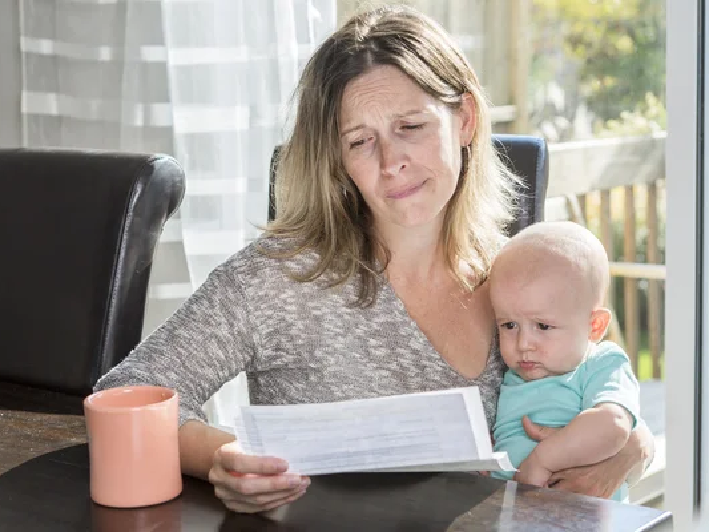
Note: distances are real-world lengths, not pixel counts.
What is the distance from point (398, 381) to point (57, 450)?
1.60 feet

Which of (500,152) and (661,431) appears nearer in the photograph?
(500,152)

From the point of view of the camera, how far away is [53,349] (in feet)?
5.47

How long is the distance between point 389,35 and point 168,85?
4.34 feet

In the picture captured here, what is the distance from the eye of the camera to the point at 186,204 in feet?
8.78

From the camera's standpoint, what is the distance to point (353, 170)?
153 cm

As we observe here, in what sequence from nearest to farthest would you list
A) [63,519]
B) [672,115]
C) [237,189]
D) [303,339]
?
[63,519]
[303,339]
[672,115]
[237,189]

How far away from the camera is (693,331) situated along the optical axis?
2.16m

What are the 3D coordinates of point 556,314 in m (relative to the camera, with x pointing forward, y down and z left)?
(1.47, 0.07, -0.28)

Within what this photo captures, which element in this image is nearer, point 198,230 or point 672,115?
point 672,115

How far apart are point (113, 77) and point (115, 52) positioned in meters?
0.07

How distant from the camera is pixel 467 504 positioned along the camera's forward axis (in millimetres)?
1050

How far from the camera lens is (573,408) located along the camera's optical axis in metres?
1.45

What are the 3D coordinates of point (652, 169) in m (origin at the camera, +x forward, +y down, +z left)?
(2.57, -0.23, -0.72)

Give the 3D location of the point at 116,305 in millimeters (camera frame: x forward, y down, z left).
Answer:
(1624, 60, 365)

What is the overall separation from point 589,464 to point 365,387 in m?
0.33

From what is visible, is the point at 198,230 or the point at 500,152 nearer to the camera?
the point at 500,152

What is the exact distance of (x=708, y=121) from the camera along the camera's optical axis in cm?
209

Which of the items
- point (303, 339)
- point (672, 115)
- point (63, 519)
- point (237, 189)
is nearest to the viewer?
point (63, 519)

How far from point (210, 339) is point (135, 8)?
160cm

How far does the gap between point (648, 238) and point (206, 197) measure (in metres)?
1.10

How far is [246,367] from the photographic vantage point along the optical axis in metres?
1.54

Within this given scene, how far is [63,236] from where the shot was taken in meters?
1.69
